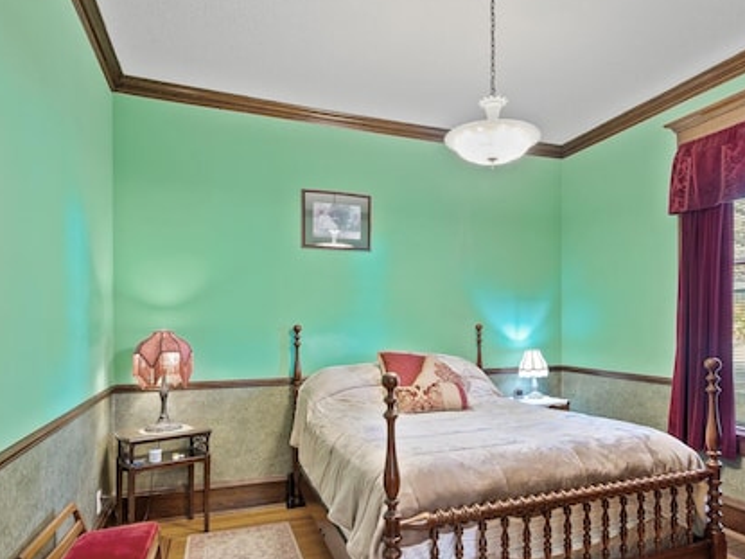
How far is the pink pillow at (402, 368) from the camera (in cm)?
371.9
